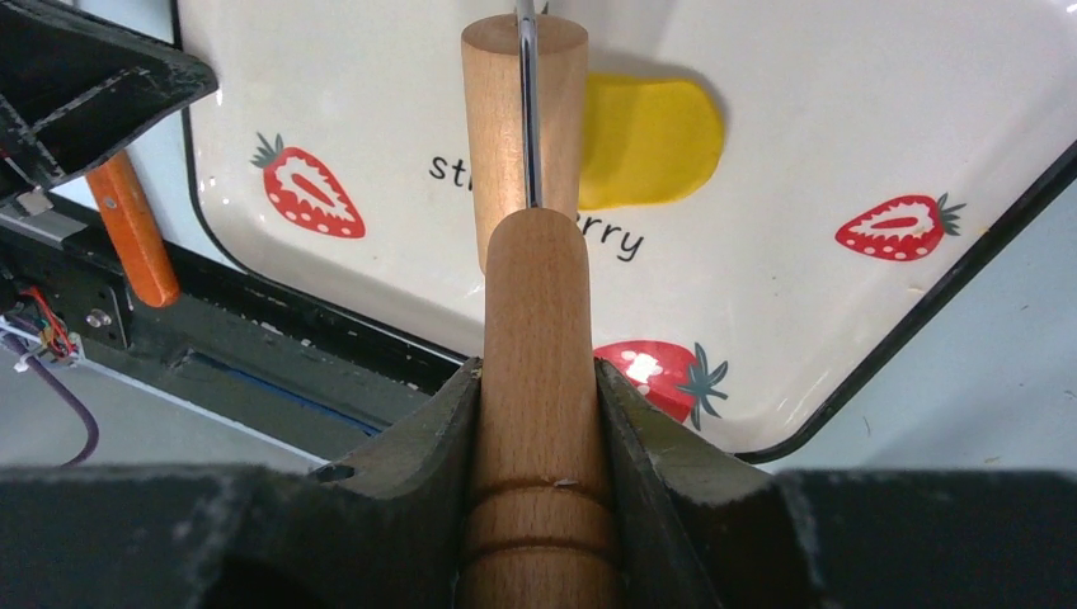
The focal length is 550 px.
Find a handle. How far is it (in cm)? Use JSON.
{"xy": [113, 178], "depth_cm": 29.8}
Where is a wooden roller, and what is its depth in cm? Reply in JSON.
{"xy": [540, 536], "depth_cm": 9.2}
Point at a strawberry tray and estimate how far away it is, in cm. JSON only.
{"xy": [772, 279], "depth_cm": 25.7}
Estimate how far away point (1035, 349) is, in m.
0.25
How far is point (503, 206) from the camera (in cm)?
18.8
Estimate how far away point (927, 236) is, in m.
0.23
